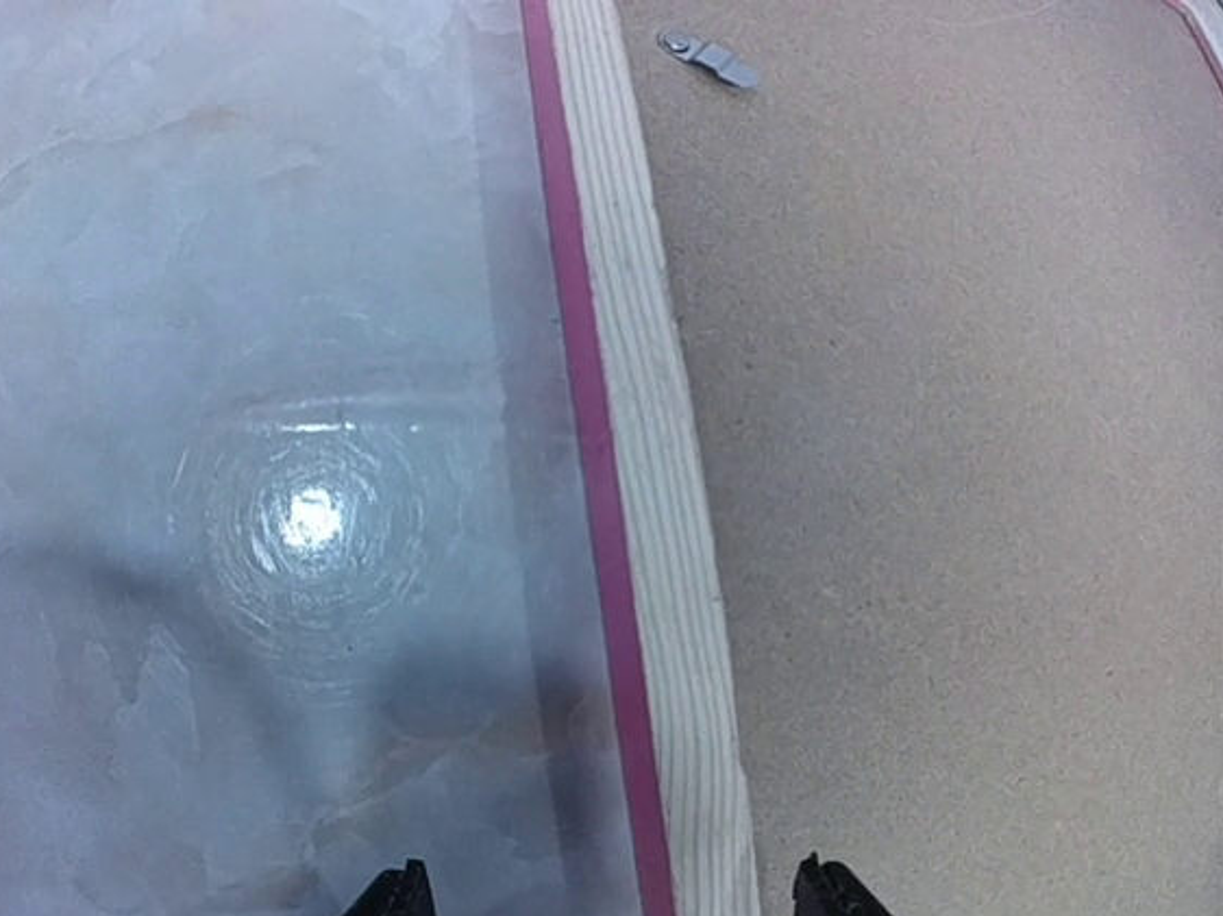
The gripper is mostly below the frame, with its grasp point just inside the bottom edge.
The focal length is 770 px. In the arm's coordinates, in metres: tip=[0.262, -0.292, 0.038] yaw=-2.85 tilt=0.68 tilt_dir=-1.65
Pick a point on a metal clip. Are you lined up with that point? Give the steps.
Metal clip: at (710, 62)
Spot straight below the gripper: (560, 851)
Gap right in the picture ≈ 0.032 m
Gap up in the picture ≈ 0.156 m
Picture right, in the arm's axes = (cos(yaw), sin(yaw)) = (cos(-2.85), sin(-2.85)) = (-0.958, -0.287)
Picture up, in the arm's axes = (-sin(yaw), cos(yaw)) = (0.287, -0.958)
Move = gap right · picture right + gap up · picture up = 0.032 · (-0.958, -0.287) + 0.156 · (0.287, -0.958) = (0.014, -0.159) m
Target = tip + move = (0.262, -0.292) + (0.014, -0.159) = (0.276, -0.451) m
Length of the move = √(0.014² + (-0.159)²) = 0.160 m
Lined up (within 0.02 m)? 0.160 ≥ 0.02, so no
